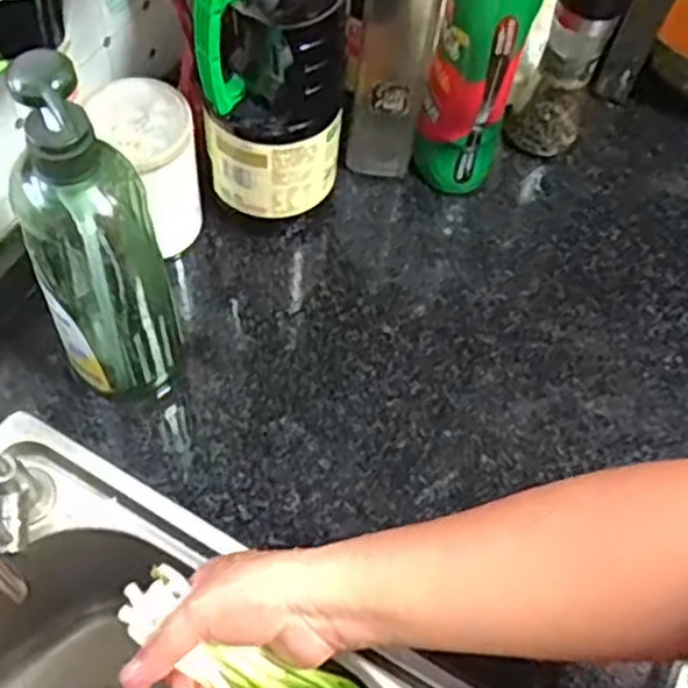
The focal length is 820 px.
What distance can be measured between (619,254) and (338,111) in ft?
0.885

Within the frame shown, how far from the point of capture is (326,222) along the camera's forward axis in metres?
0.690

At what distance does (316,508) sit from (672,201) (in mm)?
421

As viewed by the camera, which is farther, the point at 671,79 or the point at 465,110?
the point at 671,79

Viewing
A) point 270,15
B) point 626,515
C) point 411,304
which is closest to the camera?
point 626,515

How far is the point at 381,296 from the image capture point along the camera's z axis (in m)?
0.661

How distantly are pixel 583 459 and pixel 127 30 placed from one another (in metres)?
0.472

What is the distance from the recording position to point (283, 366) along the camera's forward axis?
2.043 feet

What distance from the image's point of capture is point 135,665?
1.455 ft

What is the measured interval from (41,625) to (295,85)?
47.8cm

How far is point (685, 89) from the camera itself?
2.471 feet

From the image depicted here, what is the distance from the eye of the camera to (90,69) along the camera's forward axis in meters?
0.593

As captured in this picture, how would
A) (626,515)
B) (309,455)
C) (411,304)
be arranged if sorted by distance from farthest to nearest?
(411,304), (309,455), (626,515)

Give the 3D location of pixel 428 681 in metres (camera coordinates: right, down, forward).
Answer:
(0.053, 0.213, 0.528)

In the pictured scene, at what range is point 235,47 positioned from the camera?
22.13 inches

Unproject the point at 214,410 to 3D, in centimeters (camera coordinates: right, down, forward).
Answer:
(-9.6, 4.8, 60.0)

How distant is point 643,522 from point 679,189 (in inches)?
18.22

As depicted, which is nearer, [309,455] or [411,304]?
[309,455]

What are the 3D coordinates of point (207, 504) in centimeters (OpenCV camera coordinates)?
(-9.5, 11.1, 56.5)

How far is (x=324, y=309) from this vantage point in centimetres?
65.3

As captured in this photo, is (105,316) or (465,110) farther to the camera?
(465,110)

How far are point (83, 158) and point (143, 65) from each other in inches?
11.25

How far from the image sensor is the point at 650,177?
75.0cm
